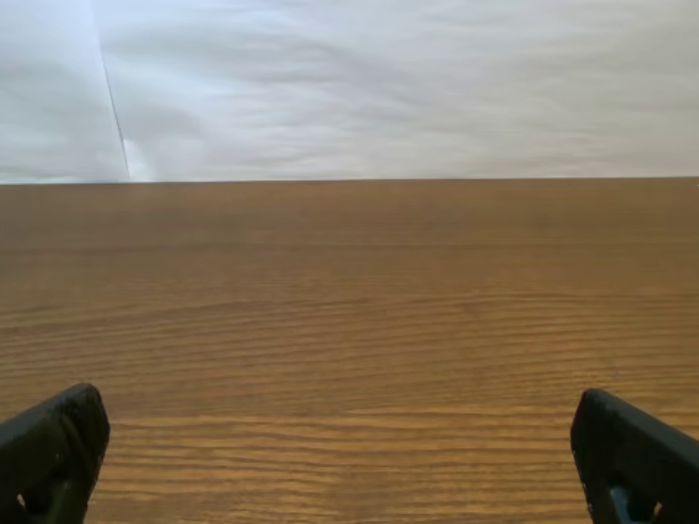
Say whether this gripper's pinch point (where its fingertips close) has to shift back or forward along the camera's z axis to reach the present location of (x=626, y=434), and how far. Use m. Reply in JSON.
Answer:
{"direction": "back", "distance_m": 0.017}

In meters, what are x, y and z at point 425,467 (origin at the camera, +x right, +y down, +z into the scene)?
(0.045, 0.121, 0.278)

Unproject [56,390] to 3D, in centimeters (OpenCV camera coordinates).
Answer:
(-20.1, 8.8, 31.9)

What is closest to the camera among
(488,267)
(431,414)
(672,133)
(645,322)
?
(431,414)

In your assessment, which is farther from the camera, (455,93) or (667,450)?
(455,93)

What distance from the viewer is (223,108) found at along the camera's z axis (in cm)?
57.2

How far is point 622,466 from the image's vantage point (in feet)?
0.271

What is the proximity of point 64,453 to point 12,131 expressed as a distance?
25.03 inches

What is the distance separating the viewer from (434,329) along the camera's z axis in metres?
0.383

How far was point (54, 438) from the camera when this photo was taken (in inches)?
3.13

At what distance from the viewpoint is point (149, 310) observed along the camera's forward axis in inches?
15.50

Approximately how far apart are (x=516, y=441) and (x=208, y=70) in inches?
19.44

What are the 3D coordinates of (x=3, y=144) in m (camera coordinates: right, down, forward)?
(-0.429, -0.145, 0.577)

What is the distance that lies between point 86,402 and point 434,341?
307 mm

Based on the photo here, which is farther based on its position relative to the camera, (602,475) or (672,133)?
(672,133)

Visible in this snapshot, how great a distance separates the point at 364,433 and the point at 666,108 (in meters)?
0.585

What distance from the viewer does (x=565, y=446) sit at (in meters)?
0.294

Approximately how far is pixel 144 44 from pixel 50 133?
0.169 metres

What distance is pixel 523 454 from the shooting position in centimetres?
28.8

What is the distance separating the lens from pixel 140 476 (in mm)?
267

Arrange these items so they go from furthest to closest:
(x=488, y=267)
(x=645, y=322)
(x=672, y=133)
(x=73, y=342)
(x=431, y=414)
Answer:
(x=672, y=133)
(x=488, y=267)
(x=645, y=322)
(x=73, y=342)
(x=431, y=414)

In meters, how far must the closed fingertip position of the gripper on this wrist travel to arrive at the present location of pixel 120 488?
0.226

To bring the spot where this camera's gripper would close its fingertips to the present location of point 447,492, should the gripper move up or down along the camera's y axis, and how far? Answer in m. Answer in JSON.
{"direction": "down", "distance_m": 0.097}

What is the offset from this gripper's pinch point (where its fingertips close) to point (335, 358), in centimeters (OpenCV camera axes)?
(-0.8, 4.0, 25.4)

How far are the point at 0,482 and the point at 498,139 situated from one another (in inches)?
24.84

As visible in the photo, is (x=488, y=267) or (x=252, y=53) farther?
(x=252, y=53)

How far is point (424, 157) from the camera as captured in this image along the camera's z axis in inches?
24.66
